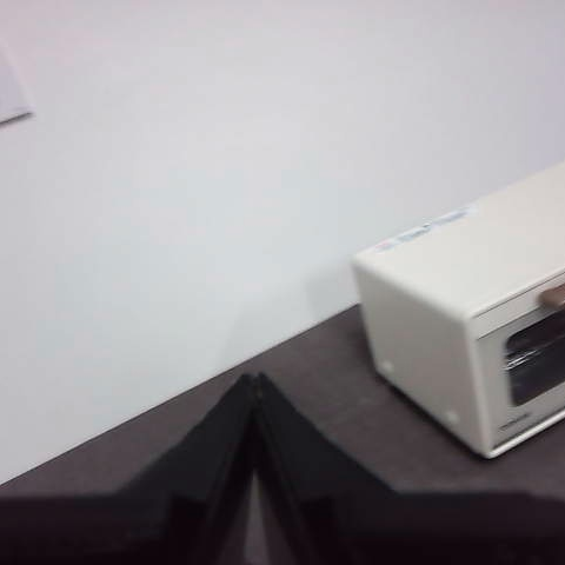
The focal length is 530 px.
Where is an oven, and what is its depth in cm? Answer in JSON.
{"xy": [479, 284], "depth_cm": 50.7}
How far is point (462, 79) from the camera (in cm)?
88.3
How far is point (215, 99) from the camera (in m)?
0.731
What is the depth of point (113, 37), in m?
0.657
